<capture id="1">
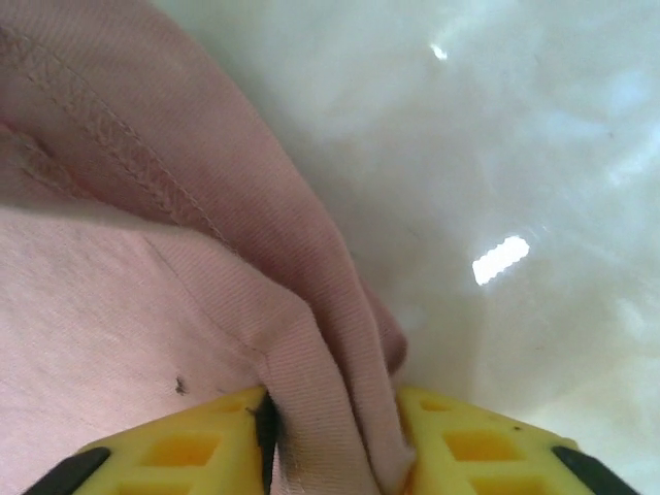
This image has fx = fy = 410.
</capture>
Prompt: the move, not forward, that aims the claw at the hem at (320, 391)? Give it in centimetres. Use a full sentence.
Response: To aim the arm at the hem at (320, 391), jog it 0.3 centimeters to the left and 1.7 centimeters up.

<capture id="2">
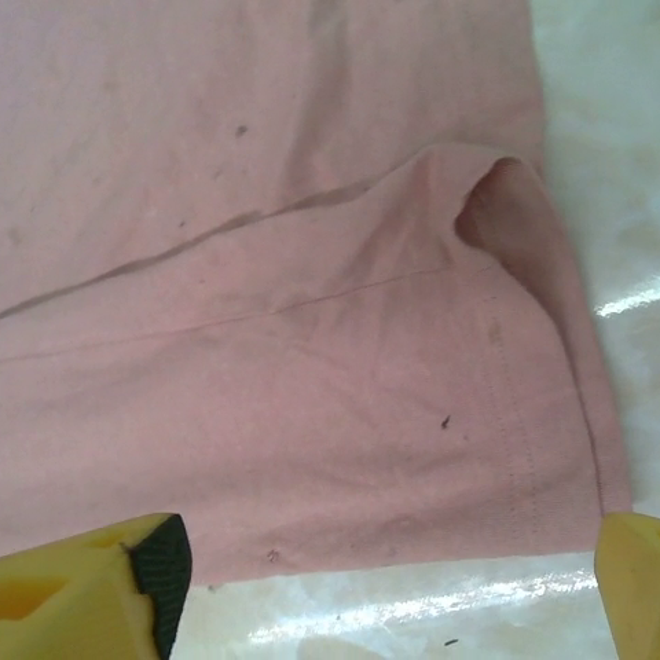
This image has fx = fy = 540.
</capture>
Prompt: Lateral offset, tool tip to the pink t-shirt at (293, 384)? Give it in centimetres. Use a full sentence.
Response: Compared with the fingertips, the pink t-shirt at (293, 384) sits off to the side by 3.5 centimeters to the left.

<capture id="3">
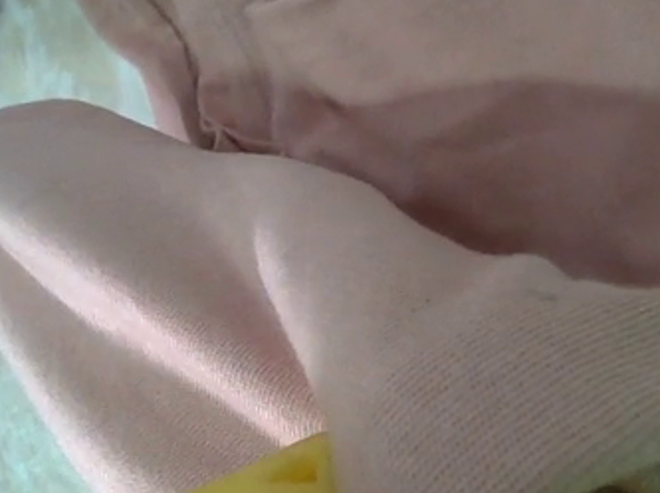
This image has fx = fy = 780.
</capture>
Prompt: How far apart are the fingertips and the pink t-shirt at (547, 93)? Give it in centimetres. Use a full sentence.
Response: The pink t-shirt at (547, 93) sits 8.6 centimeters from the gripper's fingertips.

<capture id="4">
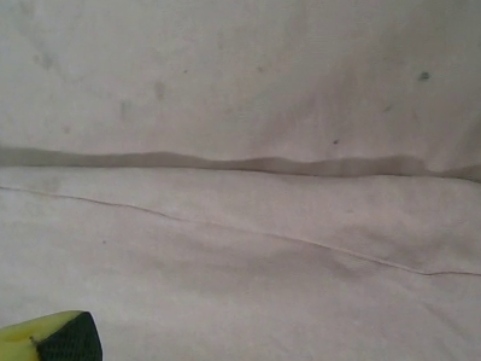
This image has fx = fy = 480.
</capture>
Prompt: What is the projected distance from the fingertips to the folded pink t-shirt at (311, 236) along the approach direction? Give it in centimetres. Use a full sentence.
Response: The gripper's remaining advance to be level with the folded pink t-shirt at (311, 236) is 8.9 centimeters.

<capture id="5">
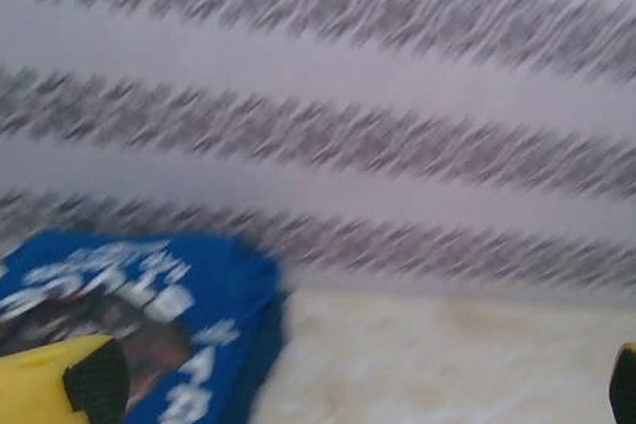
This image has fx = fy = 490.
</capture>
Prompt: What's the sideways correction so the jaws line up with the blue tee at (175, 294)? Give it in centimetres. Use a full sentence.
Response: The left-right offset of the blue tee at (175, 294) with respect to the end effector is 17.3 centimeters to the left.

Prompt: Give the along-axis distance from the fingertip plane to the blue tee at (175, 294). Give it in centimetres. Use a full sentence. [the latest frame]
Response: For the fingertips to be even with the blue tee at (175, 294), the arm must advance 28.0 centimeters.

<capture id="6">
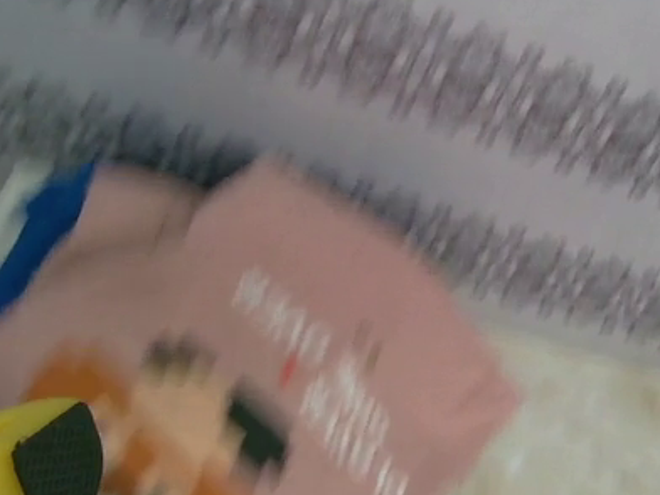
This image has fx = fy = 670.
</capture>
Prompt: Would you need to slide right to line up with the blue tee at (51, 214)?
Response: nope

